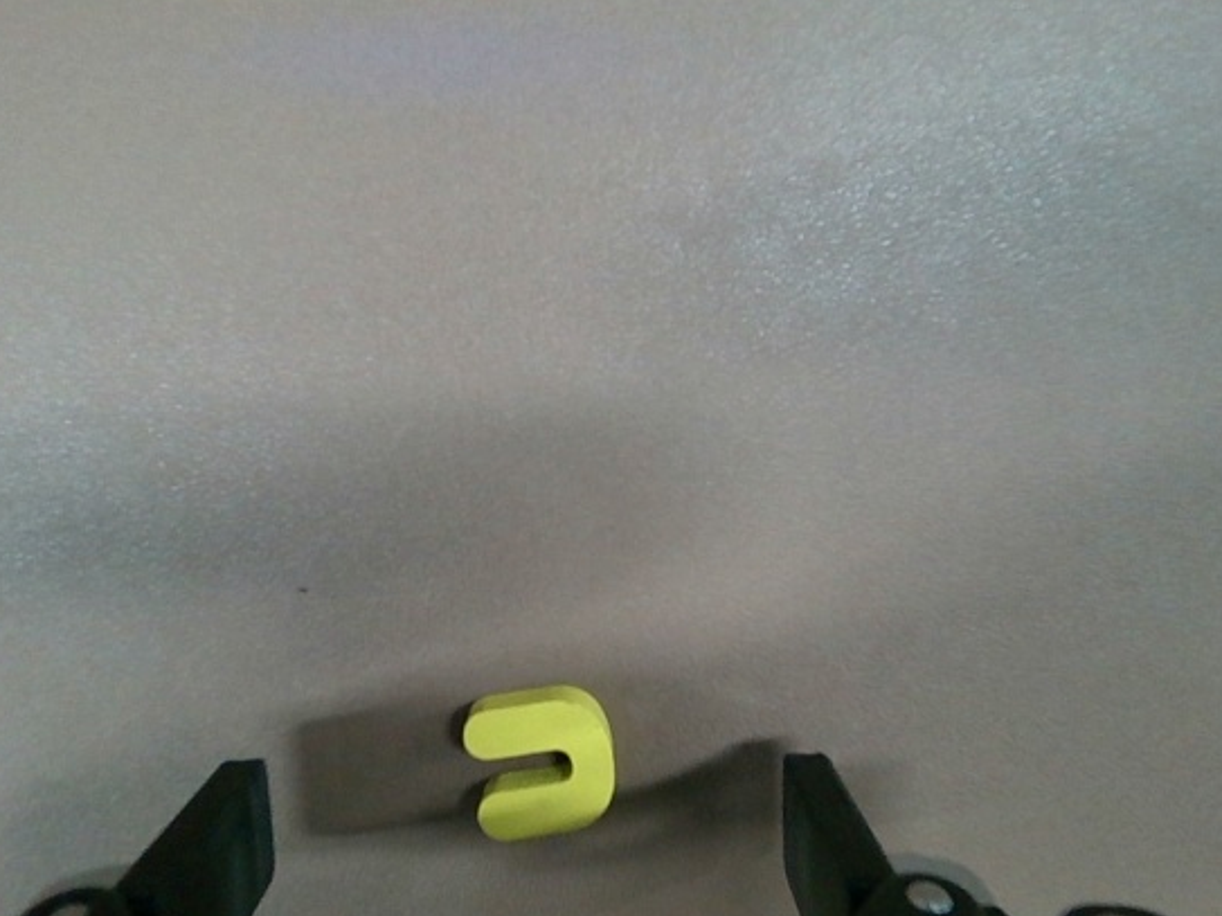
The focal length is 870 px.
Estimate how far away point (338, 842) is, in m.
0.156
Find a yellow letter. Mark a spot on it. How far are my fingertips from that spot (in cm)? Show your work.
Where the fingertips would meet: at (528, 768), depth ≈ 16.4 cm
Yellow letter: at (559, 797), depth ≈ 14.7 cm
Forward = object depth − fingertip depth = 14.7 − 16.4 = -1.7 cm
Right of the fingertips ≈ 0.6 cm
Down from the fingertips ≈ -0.1 cm
Distance = √(forward² + right² + down²) = √((-1.7)² + 0.6² + (-0.1)²) = 1.8 cm
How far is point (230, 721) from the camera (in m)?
0.154
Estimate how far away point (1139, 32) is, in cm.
14.2
